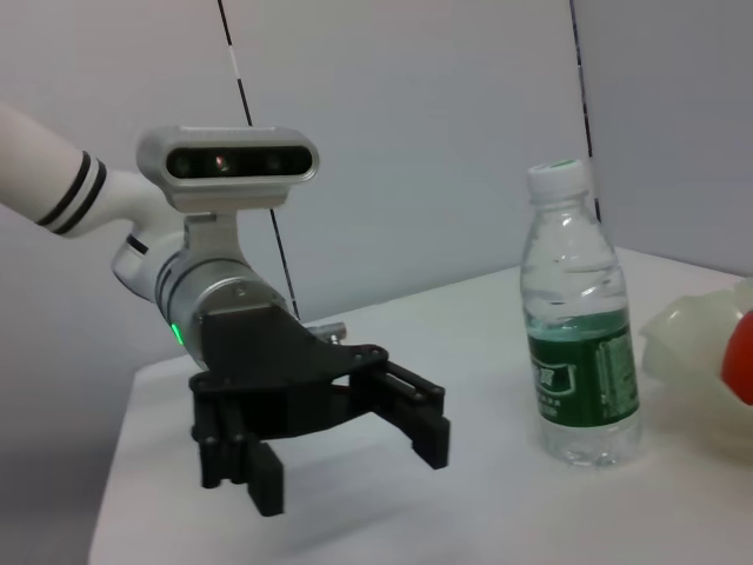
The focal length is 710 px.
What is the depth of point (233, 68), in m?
0.80
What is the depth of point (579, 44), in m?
0.87
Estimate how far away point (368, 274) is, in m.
0.88
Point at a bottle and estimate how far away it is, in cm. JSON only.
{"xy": [573, 293], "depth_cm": 39.6}
